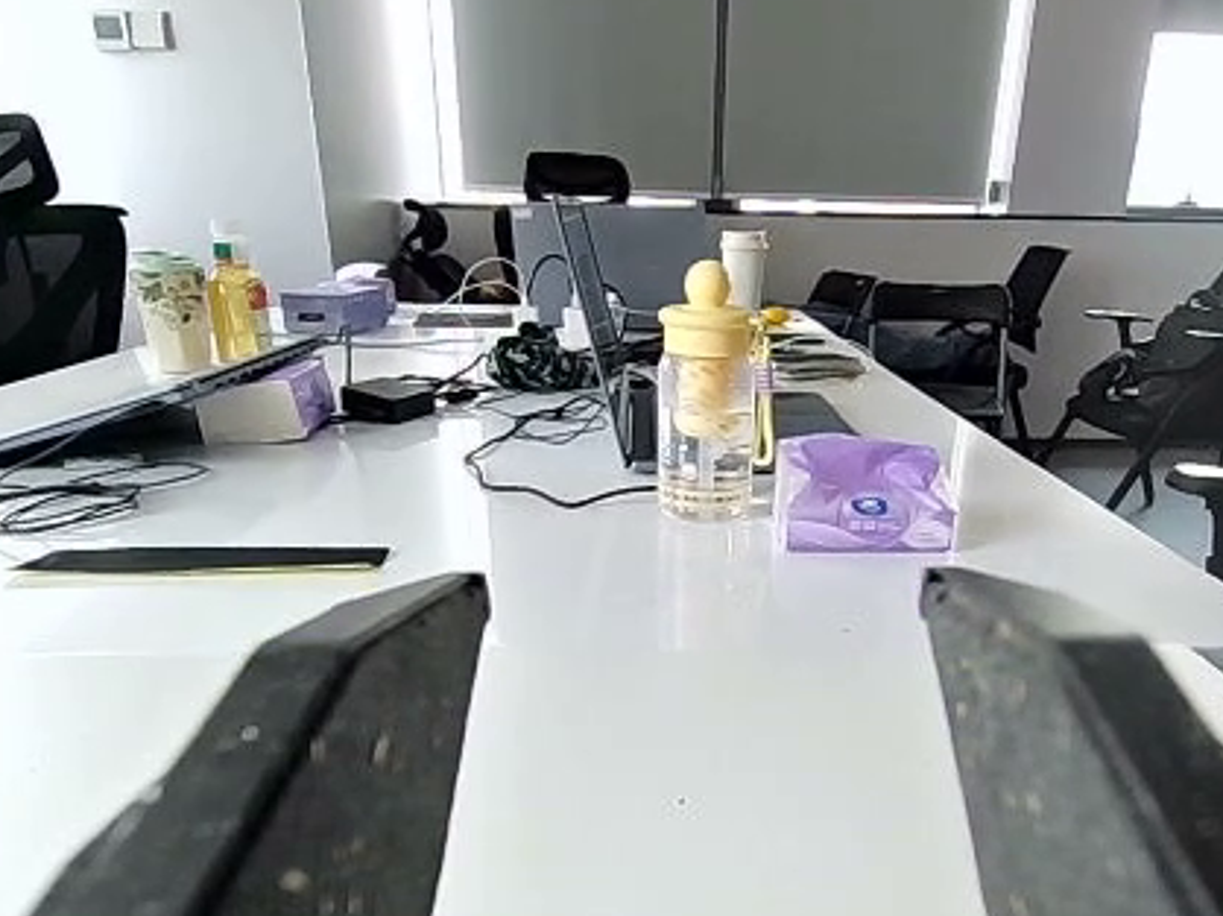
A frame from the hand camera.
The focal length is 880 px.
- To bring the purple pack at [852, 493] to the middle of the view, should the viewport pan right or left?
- right
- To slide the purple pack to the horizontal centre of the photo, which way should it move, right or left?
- left
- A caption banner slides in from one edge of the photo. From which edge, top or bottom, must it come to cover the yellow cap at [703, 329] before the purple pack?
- top
